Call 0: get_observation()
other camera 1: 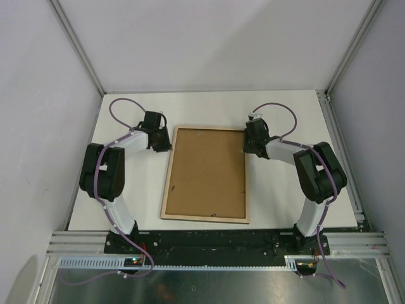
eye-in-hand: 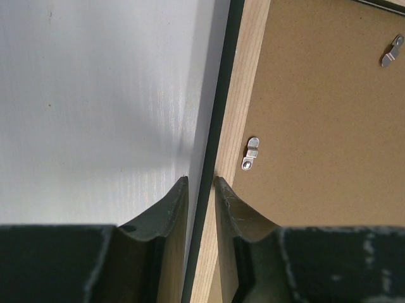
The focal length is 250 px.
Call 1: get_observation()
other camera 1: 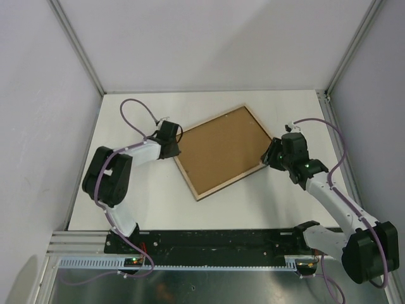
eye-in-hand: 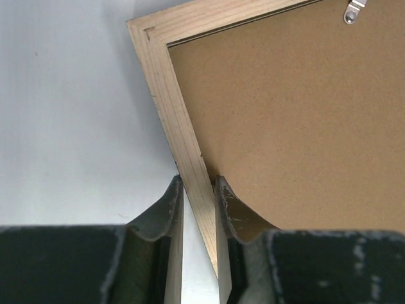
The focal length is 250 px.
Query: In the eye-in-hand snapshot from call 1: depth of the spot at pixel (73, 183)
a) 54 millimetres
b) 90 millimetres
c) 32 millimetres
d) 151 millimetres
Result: d)
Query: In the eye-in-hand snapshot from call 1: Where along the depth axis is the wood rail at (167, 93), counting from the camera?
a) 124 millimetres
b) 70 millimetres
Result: a)
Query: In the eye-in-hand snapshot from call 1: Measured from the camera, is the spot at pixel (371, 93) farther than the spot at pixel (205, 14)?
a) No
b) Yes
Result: b)
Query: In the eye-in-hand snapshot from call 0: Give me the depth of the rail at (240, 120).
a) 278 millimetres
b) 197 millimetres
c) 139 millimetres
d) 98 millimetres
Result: c)
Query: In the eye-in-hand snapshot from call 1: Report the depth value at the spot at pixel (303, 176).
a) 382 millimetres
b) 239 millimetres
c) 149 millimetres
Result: c)
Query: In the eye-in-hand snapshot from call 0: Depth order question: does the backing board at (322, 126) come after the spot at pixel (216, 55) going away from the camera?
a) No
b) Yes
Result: b)
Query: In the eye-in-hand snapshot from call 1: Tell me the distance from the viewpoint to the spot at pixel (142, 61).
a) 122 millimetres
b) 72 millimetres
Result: a)
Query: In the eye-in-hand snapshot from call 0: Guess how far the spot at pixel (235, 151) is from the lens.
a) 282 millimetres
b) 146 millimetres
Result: b)
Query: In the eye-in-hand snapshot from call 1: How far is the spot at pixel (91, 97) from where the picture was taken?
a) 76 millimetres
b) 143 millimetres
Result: b)
